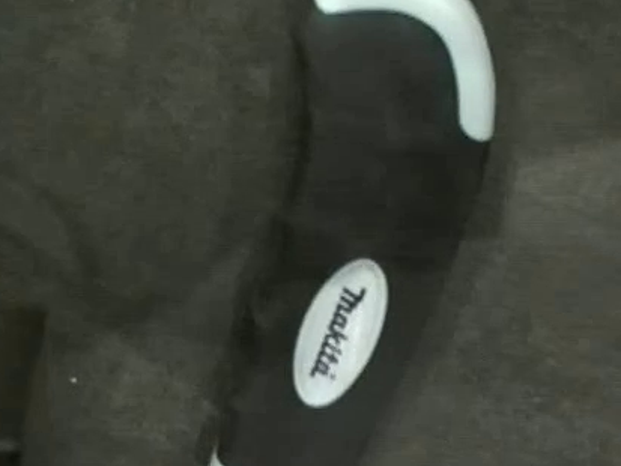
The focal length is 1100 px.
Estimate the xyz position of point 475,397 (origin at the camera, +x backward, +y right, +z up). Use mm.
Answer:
(-279, 40, -40)

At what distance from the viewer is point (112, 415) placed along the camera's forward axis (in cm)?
28.5

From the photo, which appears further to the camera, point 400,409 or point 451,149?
point 400,409

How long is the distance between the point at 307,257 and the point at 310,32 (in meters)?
0.054

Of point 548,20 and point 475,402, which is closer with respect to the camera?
point 548,20

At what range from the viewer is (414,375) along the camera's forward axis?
277mm

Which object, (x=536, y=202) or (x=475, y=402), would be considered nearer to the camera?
(x=536, y=202)

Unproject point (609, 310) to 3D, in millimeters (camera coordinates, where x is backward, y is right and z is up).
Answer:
(-269, 68, -18)

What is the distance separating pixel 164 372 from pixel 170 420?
0.015 m

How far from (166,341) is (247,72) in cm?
7.3

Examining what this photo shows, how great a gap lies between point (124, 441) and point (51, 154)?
0.082 metres

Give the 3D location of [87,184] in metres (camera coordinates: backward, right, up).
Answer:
(-0.258, -0.053, 0.012)

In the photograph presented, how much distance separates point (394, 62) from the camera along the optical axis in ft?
0.794

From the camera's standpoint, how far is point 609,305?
0.880 feet

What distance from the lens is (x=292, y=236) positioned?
262 millimetres

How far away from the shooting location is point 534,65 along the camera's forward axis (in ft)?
0.803

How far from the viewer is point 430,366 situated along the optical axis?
276 millimetres

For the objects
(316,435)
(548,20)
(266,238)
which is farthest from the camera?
(316,435)

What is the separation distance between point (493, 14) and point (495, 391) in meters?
0.093

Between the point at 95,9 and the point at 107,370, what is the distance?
0.307 feet

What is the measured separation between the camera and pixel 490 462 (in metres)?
0.287

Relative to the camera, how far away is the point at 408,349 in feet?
0.899

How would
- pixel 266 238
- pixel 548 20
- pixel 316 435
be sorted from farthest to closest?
pixel 316 435 → pixel 266 238 → pixel 548 20
